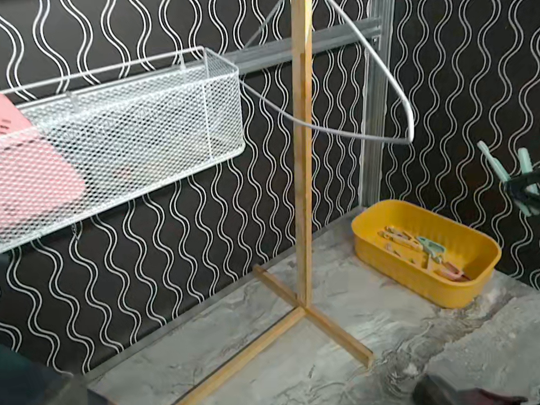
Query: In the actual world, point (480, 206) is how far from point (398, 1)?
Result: About 42.0cm.
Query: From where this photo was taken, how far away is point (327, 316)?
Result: About 66.2cm.
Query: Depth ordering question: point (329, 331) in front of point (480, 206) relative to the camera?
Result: Yes.
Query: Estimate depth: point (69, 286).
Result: About 54.6cm.
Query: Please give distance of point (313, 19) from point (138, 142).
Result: About 44.7cm.
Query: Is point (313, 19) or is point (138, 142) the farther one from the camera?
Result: Point (313, 19).
